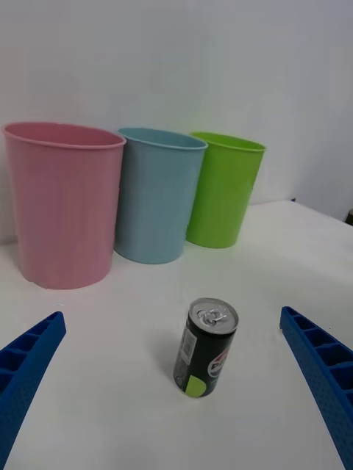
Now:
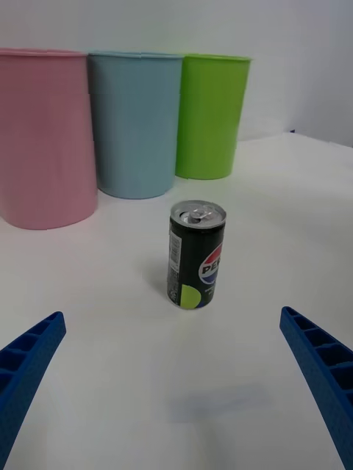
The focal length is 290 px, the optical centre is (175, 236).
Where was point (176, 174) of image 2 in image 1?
[186, 239]
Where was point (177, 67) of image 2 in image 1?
[200, 157]
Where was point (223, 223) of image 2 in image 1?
[235, 329]
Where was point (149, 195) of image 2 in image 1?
[160, 261]
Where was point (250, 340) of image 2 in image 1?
[249, 438]
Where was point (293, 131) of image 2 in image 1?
[293, 199]
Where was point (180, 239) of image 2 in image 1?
[195, 337]
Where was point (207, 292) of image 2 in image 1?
[212, 384]
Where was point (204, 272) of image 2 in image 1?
[212, 368]
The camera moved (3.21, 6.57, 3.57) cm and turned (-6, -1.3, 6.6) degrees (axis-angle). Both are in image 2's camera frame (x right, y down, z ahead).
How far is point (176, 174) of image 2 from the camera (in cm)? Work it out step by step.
Same point in image 1: (186, 239)
Lens distortion: small
Corrected for the turn = (186, 239) rotated by (6, 1.3, -6.6) degrees = (191, 207)
Parallax in y = 207 − 174 = 33 px
Pixels from centre = 207 − 236 = -29 px
Depth = (focal length × move down − pixels from centre × move ahead) / parallax = (290 × 6.57 − (-29) × 3.57) / 33 = (1905.3 − (-103.53)) / 33 = 2008.83 / 33 = 60.9 cm
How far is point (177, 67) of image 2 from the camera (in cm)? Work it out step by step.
Same point in image 1: (200, 157)
Lens distortion: small
Corrected for the turn = (200, 157) rotated by (6, 1.3, -6.6) degrees = (196, 120)
Parallax in y = 120 − 67 = 53 px
Pixels from centre = 120 − 236 = -116 px
Depth = (focal length × move down − pixels from centre × move ahead) / parallax = (290 × 6.57 − (-116) × 3.57) / 53 = (1905.3 − (-414.12)) / 53 = 2319.42 / 53 = 43.8 cm
